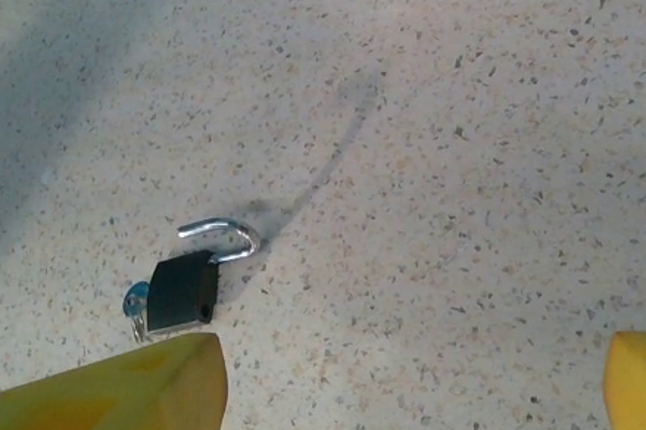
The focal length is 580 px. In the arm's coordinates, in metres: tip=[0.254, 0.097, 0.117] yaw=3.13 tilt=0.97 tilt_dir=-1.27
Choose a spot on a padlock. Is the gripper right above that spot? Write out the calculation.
Padlock: pixel (186, 287)
Going straight down, the gripper lands at: (550, 390)
Offset right in the image ≈ -0.144 m
Offset up in the image ≈ 0.041 m
Image right, in the arm's axes = (cos(yaw), sin(yaw)) = (cos(3.13), sin(3.13)) = (-1.000, 0.012)
Image up, in the arm's axes = (-sin(yaw), cos(yaw)) = (-0.012, -1.000)
Move = offset right · image right + offset up · image up = -0.144 · (-1.000, 0.012) + 0.041 · (-0.012, -1.000) = (0.144, -0.043) m
New position = tip + move = (0.254, 0.097) + (0.144, -0.043) = (0.398, 0.054) m
Length of the move = √(0.144² + (-0.043)²) = 0.150 m
Lined up (within 0.02 m)? 0.150 ≥ 0.02, so no
